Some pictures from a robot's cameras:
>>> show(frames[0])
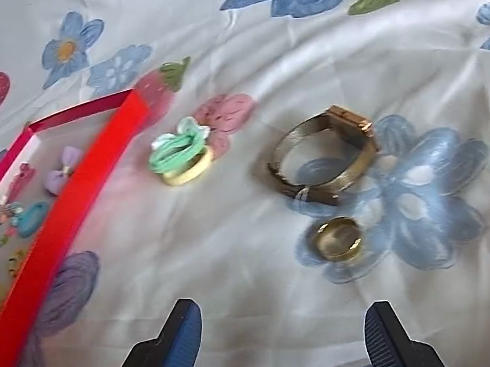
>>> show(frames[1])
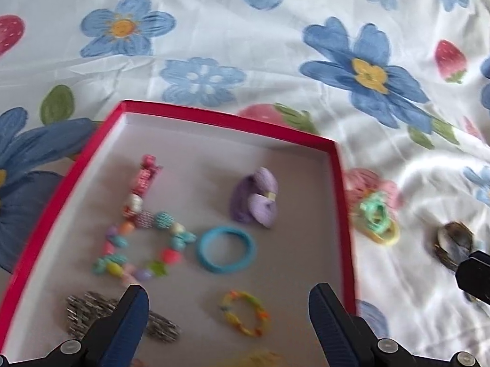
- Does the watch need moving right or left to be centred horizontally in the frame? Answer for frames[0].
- Left
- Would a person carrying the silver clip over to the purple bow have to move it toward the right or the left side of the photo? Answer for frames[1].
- Right
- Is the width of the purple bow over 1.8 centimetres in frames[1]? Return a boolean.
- True
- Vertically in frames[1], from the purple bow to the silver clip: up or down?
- Down
